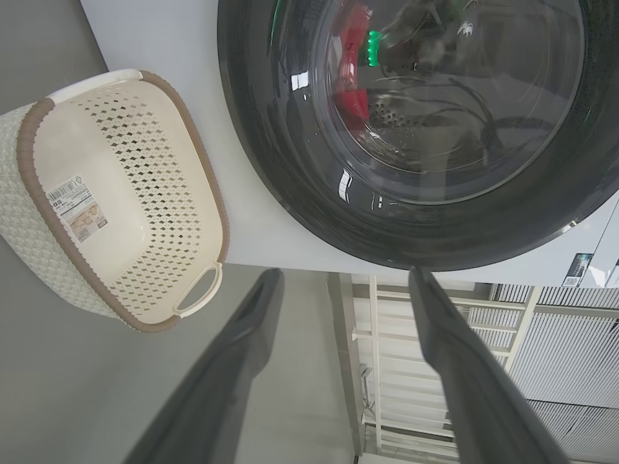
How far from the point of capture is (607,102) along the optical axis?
27.5 cm

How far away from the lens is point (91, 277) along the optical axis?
30.8cm

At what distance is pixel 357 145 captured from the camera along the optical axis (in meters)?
0.463

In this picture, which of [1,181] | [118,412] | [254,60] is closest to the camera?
[1,181]

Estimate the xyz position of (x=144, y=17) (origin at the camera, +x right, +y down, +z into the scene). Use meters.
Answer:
(-0.202, -0.264, 0.389)

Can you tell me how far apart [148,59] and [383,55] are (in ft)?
1.013

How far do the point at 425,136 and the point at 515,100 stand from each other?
11.9 cm

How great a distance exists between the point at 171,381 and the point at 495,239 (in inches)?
25.16

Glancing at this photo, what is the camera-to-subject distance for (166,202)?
1.685 feet

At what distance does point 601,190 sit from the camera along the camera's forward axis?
30.8cm

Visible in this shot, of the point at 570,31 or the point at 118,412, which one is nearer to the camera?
the point at 570,31

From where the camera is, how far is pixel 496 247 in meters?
0.386

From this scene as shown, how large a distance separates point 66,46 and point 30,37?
0.042 meters

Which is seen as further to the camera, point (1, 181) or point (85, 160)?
point (85, 160)

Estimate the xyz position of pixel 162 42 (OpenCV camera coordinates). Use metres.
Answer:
(-0.184, -0.238, 0.400)

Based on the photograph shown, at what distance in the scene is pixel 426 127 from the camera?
1.385 feet

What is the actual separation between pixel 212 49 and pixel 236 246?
306mm

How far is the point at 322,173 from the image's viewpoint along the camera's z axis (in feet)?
1.403

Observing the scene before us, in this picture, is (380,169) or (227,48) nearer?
(227,48)

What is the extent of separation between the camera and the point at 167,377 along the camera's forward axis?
64.2cm

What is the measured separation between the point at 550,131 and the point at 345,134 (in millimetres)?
265

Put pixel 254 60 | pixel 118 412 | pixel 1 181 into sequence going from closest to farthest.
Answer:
pixel 1 181
pixel 254 60
pixel 118 412

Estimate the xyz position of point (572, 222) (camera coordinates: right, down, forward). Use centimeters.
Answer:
(31.4, -1.1, 33.6)
